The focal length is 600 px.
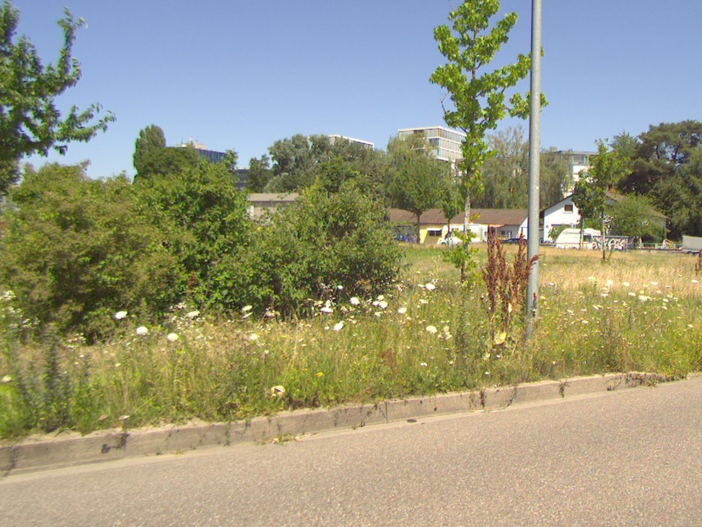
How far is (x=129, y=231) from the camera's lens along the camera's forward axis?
7350 millimetres

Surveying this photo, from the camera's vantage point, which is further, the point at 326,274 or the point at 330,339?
the point at 326,274

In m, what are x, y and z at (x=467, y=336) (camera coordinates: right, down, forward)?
(1.15, 0.69, 5.88)

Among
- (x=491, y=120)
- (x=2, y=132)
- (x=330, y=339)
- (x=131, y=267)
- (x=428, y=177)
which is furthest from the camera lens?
(x=428, y=177)

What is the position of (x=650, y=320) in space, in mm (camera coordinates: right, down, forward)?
(3935, 729, 7592)

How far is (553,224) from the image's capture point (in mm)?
71407

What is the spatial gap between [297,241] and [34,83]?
704 cm

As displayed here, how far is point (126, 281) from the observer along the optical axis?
23.5ft

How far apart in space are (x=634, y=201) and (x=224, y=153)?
63970 mm

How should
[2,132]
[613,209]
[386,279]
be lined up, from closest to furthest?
1. [386,279]
2. [2,132]
3. [613,209]

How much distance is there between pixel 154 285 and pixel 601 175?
2476 cm

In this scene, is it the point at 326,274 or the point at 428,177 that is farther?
the point at 428,177

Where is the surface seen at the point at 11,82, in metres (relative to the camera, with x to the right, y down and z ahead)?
(-6.18, -3.20, 11.76)

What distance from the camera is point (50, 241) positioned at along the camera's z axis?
6693 mm

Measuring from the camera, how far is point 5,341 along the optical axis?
5.80 meters

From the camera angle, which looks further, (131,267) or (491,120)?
(491,120)

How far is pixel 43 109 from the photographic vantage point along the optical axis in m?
11.8

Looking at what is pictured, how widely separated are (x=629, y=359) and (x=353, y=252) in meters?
3.69

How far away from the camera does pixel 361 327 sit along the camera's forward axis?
7.57 m

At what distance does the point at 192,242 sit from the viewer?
8.41 m

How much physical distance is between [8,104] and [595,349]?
39.7ft

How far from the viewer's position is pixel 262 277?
312 inches

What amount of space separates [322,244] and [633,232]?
66.0m
